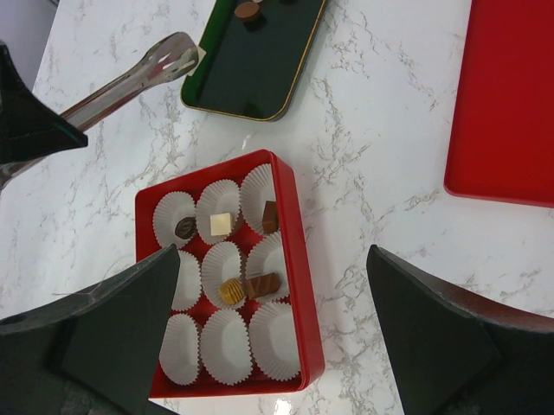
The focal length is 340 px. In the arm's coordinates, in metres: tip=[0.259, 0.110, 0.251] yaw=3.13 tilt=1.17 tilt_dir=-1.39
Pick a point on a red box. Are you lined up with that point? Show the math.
Red box: at (235, 169)
Spot straight below the gripper: (366, 281)
Offset right in the picture ≈ -0.137 m
Offset up in the picture ≈ 0.134 m
Picture right, in the arm's axes = (cos(yaw), sin(yaw)) = (cos(3.13), sin(3.13)) = (-1.000, 0.012)
Picture up, in the arm's axes = (-sin(yaw), cos(yaw)) = (-0.012, -1.000)
Move = offset right × picture right + offset up × picture up = -0.137 × (-1.000, 0.012) + 0.134 × (-0.012, -1.000) = (0.135, -0.136) m
Goal = tip + move = (0.259, 0.110) + (0.135, -0.136) = (0.394, -0.026) m
Distance to move = √(0.135² + (-0.136)²) = 0.192 m
Lined up (within 0.02 m)? 0.192 ≥ 0.02, so no
